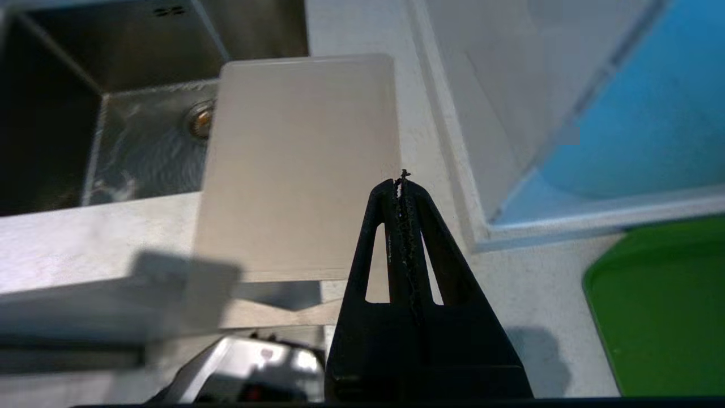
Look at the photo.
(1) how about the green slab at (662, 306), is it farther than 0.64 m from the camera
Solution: No
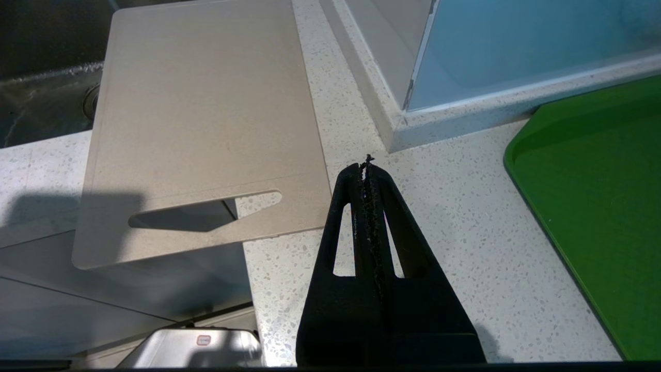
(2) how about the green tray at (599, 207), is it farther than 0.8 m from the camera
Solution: No
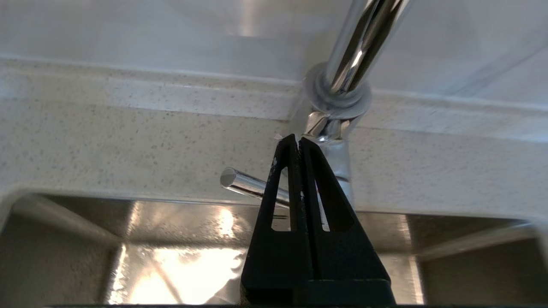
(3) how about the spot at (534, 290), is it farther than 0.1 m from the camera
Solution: Yes
